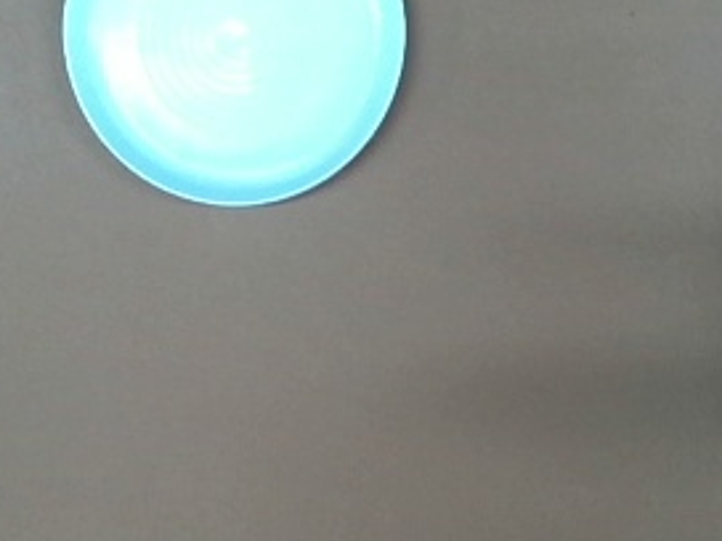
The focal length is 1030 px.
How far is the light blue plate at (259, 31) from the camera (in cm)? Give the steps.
Real size ≈ 18.5 cm
Opposite edges: (65, 31), (404, 31)
Size in the image = 404 - 65 = 339 px
Depth = focal length · real size / size in the image = 1030 · 18.5 / 339 = 56.2 cm
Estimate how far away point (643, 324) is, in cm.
59.2
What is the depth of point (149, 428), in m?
0.605
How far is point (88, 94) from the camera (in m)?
0.566
